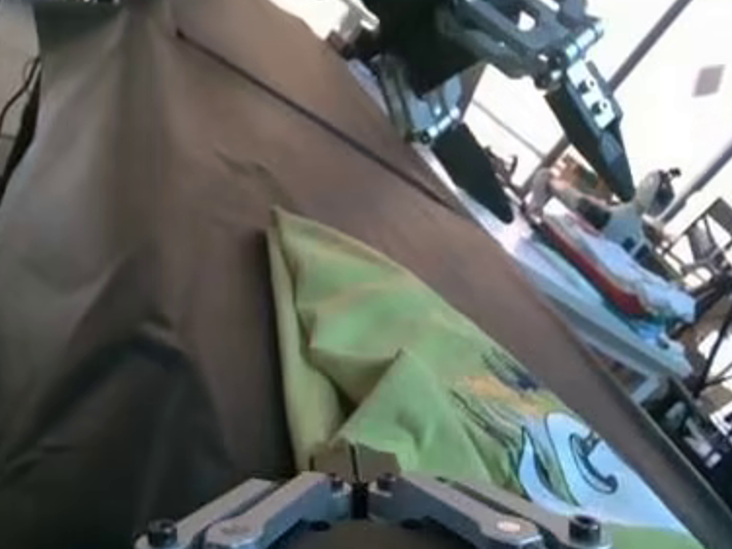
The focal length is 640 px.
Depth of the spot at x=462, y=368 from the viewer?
Roughly 33 cm from the viewpoint.
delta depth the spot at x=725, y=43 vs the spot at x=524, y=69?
The gap is 418 cm.
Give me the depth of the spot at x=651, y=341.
Approximately 119 cm.
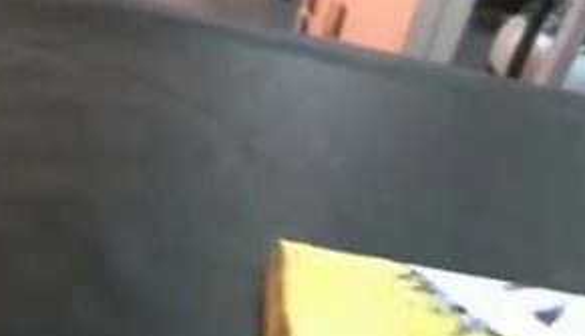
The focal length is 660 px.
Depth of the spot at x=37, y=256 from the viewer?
Roughly 29 cm from the viewpoint.
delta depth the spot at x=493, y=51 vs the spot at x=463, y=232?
The gap is 279 cm.
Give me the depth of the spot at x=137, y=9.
Approximately 57 cm.
